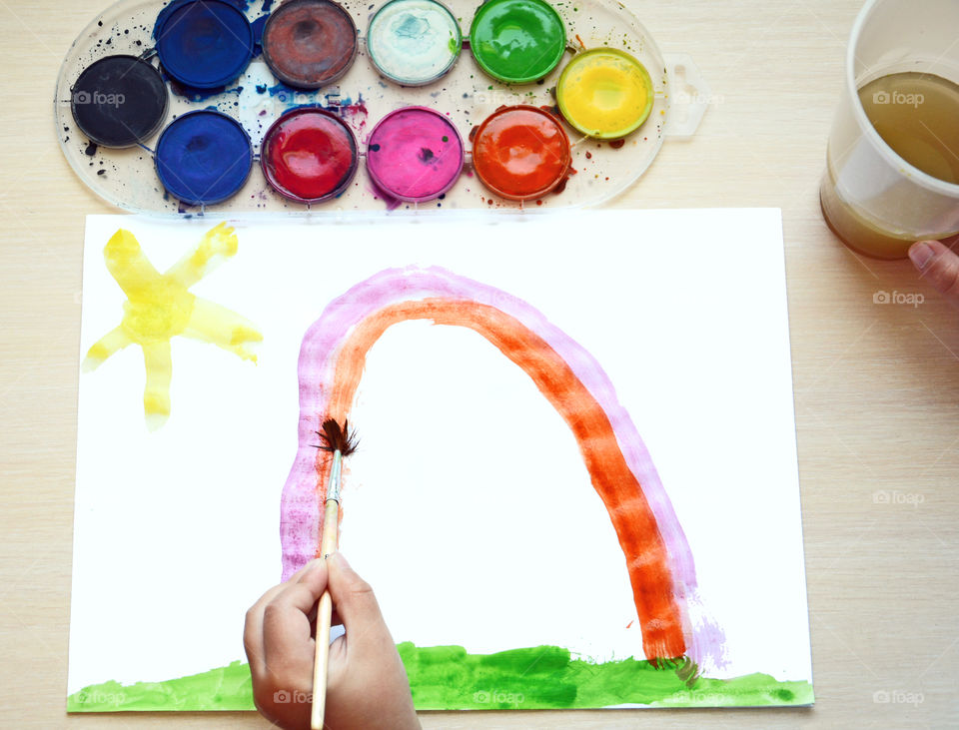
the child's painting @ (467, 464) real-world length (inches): 10.6
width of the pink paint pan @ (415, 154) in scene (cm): 3.8
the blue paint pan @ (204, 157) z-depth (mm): 483
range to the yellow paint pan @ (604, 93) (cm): 48.8
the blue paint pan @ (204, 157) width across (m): 0.037
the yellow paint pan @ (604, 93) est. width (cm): 3.6
